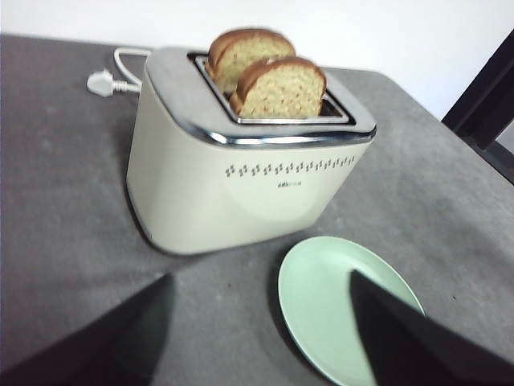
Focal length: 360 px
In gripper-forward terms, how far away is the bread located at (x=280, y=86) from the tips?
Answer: 26.1 cm
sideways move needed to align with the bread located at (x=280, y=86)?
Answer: right by 1.6 cm
